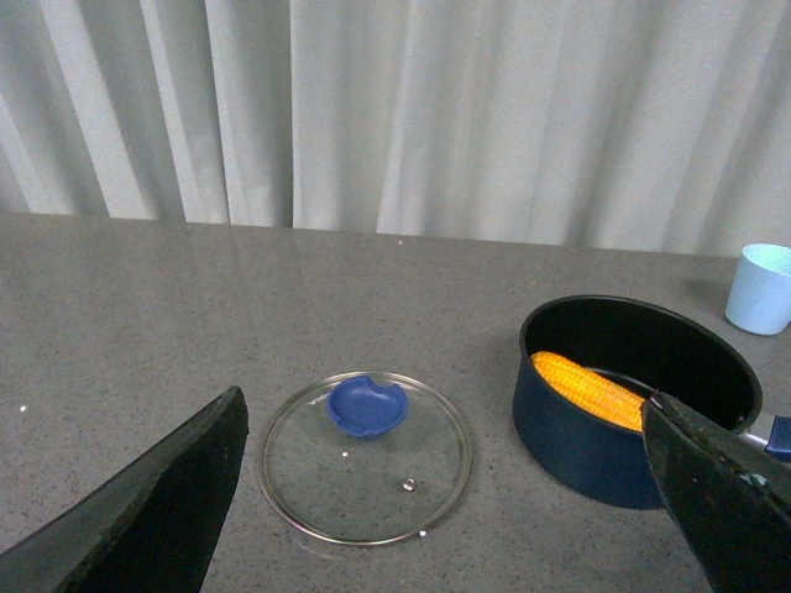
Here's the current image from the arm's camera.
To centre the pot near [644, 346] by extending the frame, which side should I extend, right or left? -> Right
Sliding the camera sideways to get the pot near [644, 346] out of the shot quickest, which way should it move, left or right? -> Left
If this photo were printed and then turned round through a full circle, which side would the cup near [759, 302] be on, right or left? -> Right
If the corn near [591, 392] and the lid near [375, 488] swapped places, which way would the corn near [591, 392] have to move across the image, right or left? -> Left
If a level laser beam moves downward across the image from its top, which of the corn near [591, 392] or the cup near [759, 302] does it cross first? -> The cup
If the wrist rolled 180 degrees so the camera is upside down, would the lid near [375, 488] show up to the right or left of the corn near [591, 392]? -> Right
